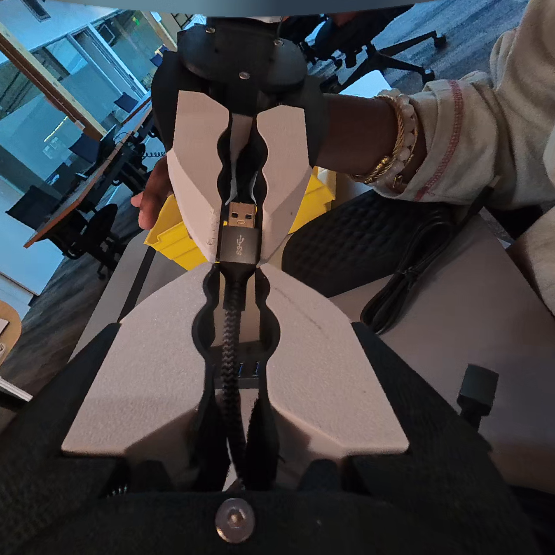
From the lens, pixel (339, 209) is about 16.5 inches away.
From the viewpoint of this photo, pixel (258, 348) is 14.4 inches away.
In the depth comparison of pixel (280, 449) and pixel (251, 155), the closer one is pixel (280, 449).
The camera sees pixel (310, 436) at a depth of 2.6 inches.
